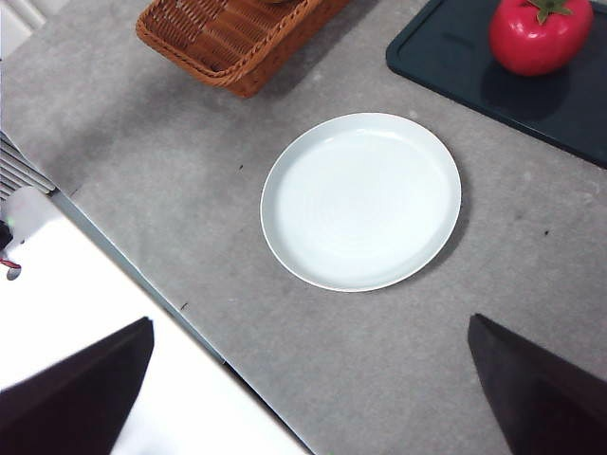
### right or left: where does the plate at 360,201 have to go to get to the tomato at 540,36?
right

### Direction in the image for moving the tomato at 540,36 to the plate at 360,201? Answer up or down.
down

### which way would the tray at 455,57 have to go, left or right, to be in the middle of the frame horizontally?
left

### If the robot picked up the plate at 360,201, which way would it have to carry it in the image to reach the tray at 455,57, down or up?
up

### moving the gripper 200 millimetres forward: do the fingertips end up short of the plate at 360,201?
Yes.

